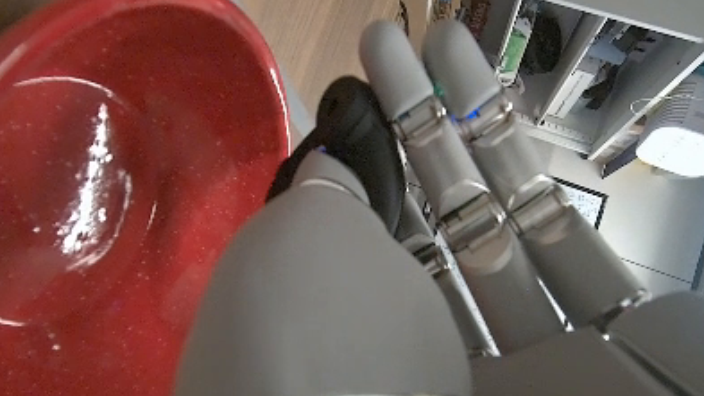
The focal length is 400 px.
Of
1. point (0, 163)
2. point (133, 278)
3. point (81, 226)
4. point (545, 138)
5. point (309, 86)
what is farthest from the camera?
point (545, 138)

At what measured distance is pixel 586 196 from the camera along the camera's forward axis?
2.04 m

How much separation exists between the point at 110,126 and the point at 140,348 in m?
0.09

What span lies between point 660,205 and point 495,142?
2755mm

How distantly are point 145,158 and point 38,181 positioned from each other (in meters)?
0.05

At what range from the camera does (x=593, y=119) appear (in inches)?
86.27

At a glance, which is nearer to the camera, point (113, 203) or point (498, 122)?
point (498, 122)

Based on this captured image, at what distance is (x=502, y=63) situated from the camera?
1860 mm

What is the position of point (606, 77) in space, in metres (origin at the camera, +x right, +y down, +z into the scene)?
(1.279, -0.545, 1.995)

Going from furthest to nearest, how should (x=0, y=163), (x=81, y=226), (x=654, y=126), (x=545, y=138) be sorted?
(x=545, y=138)
(x=654, y=126)
(x=81, y=226)
(x=0, y=163)

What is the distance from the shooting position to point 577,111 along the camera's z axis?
2.22 metres

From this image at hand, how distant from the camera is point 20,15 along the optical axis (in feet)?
0.45

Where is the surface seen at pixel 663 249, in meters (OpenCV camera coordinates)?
(1.808, 0.275, 2.162)

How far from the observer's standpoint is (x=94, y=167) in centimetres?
17.0

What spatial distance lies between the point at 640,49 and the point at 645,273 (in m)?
1.16

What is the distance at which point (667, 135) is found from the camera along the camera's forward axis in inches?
62.84

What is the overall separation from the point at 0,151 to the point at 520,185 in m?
0.16

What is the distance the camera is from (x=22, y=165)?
0.14 meters

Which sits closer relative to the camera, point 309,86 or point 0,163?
point 0,163

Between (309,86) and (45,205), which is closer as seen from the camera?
(45,205)

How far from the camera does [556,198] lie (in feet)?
0.34

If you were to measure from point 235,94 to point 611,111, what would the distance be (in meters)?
2.29

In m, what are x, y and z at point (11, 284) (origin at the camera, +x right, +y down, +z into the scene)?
(-0.122, 0.029, 0.149)
